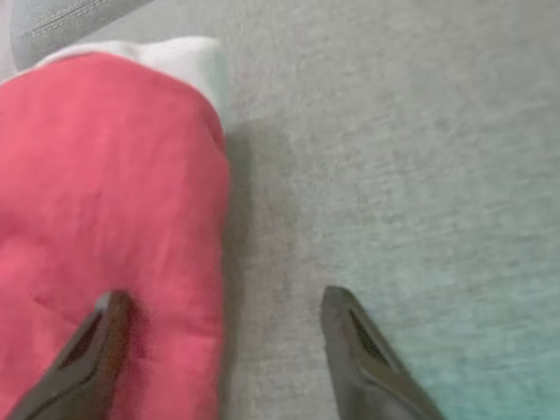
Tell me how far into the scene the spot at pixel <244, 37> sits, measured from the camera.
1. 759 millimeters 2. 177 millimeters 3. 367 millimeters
2

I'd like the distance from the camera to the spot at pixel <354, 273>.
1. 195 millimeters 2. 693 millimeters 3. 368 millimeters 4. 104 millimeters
4

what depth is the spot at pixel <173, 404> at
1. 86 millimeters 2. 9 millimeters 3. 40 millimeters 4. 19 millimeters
1

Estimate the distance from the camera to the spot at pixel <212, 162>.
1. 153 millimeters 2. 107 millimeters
2

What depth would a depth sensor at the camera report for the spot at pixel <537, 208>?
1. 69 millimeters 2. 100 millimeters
2

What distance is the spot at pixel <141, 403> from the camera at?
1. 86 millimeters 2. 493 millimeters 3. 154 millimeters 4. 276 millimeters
1

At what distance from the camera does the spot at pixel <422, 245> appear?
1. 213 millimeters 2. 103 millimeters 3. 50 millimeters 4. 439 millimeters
2

